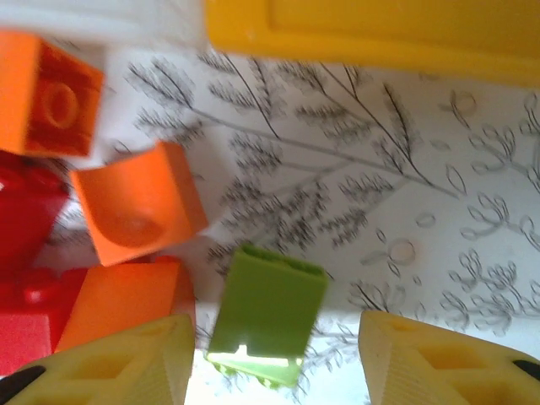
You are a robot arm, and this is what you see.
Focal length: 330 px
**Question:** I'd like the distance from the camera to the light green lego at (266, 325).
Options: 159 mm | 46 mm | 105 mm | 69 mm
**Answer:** 105 mm

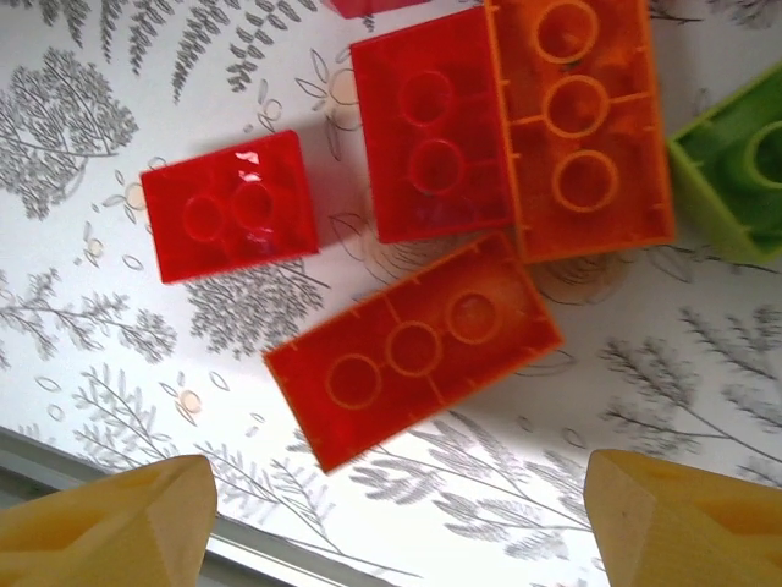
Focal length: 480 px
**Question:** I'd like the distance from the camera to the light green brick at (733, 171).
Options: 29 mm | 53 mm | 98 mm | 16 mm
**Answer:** 98 mm

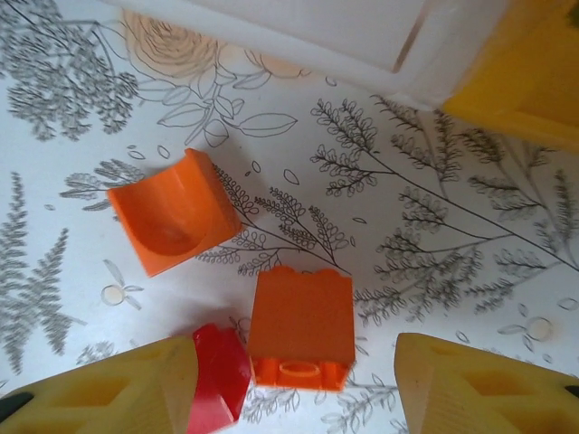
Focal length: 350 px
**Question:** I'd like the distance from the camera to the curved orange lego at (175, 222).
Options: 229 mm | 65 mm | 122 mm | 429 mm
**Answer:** 122 mm

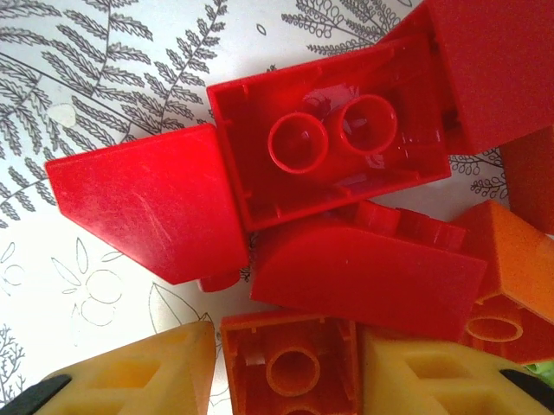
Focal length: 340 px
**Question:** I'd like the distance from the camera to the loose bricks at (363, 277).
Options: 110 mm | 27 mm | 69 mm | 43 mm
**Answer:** 69 mm

